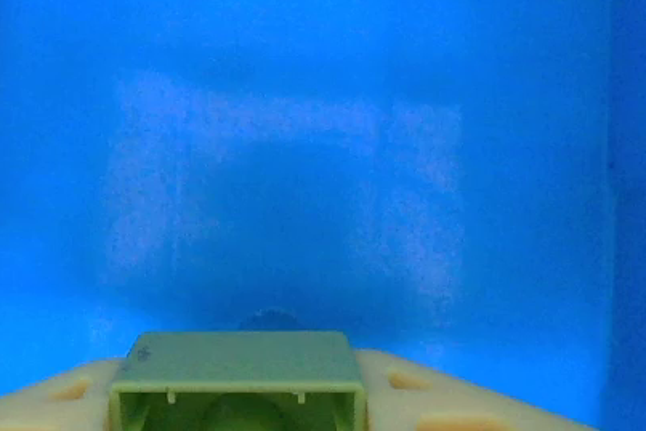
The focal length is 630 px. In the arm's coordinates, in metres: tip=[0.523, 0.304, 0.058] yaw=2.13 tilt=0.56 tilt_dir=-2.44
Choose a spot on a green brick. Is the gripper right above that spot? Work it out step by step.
Green brick: pixel (239, 428)
Going straight down, the gripper lands at: (236, 386)
Gap right in the image: about 0.002 m
Gap up in the image: about -0.001 m
Image right, in the arm's axes = (cos(yaw), sin(yaw)) = (cos(2.13), sin(2.13)) = (-0.531, 0.848)
Image up, in the arm's axes = (-sin(yaw), cos(yaw)) = (-0.848, -0.531)
Move = gap right * image right + gap up * image up = 0.002 * (-0.531, 0.848) + (-0.001) * (-0.848, -0.531) = (0.000, 0.002) m
Target = tip + move = (0.523, 0.304) + (0.000, 0.002) = (0.523, 0.306) m
Distance to move = sqrt(0.000^2 + 0.002^2) = 0.002 m
Lined up (within 0.02 m)? 0.002 < 0.02, so yes
